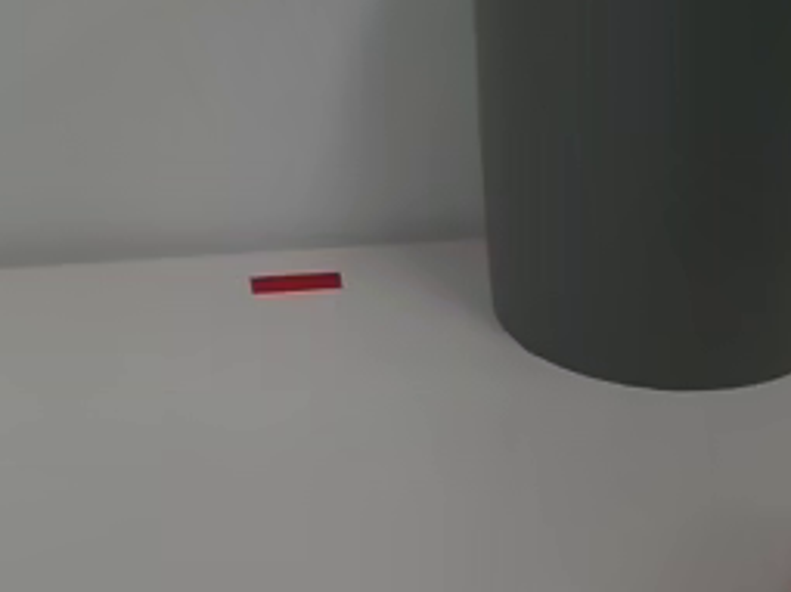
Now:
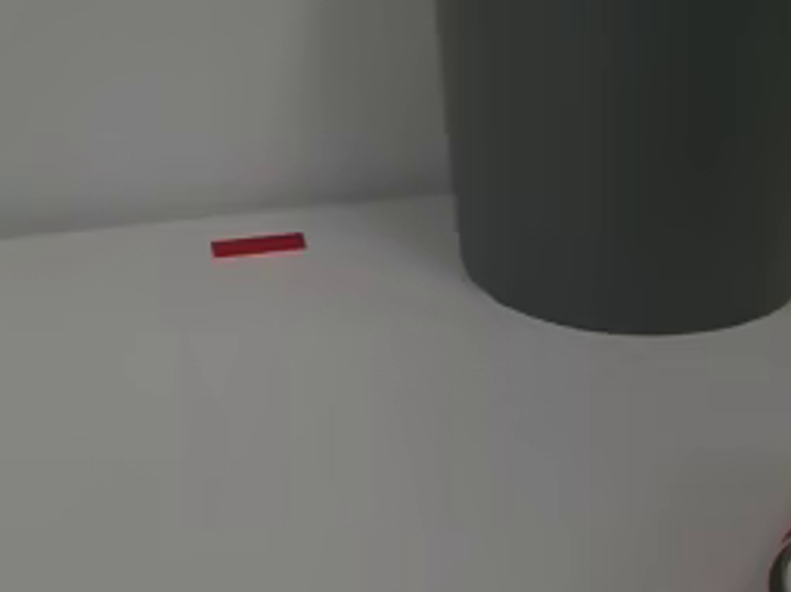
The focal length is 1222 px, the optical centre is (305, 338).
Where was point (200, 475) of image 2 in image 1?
[228, 509]
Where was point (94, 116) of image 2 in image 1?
[143, 151]
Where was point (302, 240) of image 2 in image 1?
[339, 279]
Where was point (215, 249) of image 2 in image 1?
[252, 284]
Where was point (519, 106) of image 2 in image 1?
[553, 164]
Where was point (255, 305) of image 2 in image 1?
[290, 342]
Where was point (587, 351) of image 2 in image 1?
[611, 404]
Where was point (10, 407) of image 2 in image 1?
[50, 433]
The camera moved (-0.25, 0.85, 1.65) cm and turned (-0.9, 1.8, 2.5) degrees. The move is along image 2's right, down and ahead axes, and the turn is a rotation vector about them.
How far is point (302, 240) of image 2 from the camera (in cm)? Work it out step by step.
In image 1: (339, 279)
Lens distortion: small
With the camera's turn undone = (339, 279) rotated by (0.9, -1.8, -2.5) degrees = (298, 259)
Parallax in y = 259 - 240 = 19 px
Pixels from centre = 259 - 338 = -79 px
Depth = (focal length · move down - pixels from centre · move ahead) / parallax = (1222 · 0.85 - (-79) · 1.65) / 19 = (1038.7 - (-130.35)) / 19 = 1169.05 / 19 = 61.5 cm
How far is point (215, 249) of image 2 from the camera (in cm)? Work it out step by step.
In image 1: (252, 284)
Lens distortion: small
With the camera's turn undone = (252, 284) rotated by (0.9, -1.8, -2.5) degrees = (211, 268)
Parallax in y = 268 - 249 = 19 px
Pixels from centre = 268 - 338 = -70 px
Depth = (focal length · move down - pixels from centre · move ahead) / parallax = (1222 · 0.85 - (-70) · 1.65) / 19 = (1038.7 - (-115.5)) / 19 = 1154.2 / 19 = 60.7 cm
